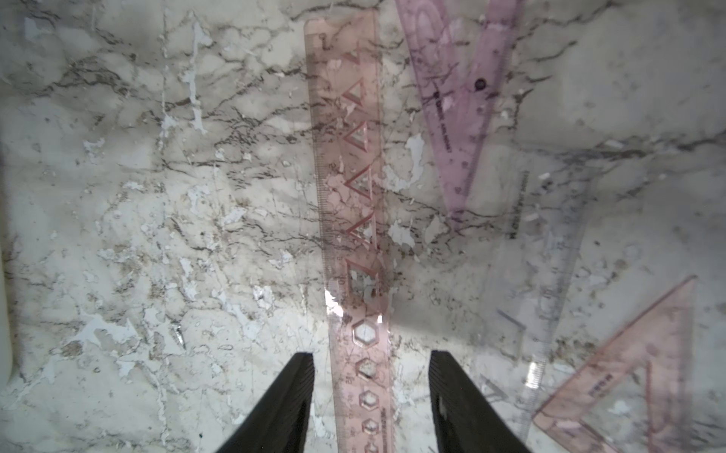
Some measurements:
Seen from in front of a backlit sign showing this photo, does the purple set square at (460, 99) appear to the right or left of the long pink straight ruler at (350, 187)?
right

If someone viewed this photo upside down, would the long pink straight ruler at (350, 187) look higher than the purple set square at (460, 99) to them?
yes

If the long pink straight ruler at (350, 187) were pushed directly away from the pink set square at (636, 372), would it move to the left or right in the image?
left

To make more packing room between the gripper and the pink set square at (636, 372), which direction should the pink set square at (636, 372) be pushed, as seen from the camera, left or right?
right

